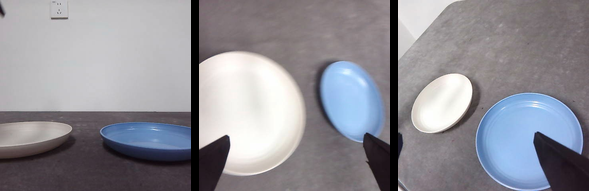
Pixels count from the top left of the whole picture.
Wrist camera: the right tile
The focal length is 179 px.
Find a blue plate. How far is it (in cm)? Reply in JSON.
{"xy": [528, 139], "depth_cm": 36.2}
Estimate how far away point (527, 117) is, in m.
0.388
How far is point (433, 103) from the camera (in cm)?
54.3
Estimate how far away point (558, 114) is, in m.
0.358
